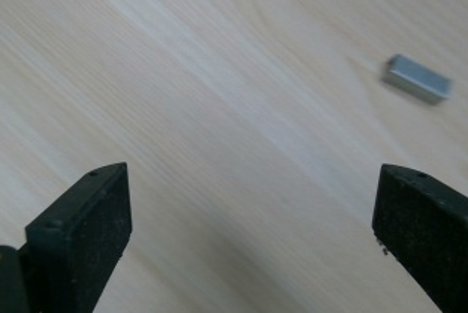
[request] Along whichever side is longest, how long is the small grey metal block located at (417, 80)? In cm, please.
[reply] 3.7 centimeters
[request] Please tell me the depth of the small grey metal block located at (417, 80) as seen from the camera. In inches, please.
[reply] 6.8 inches
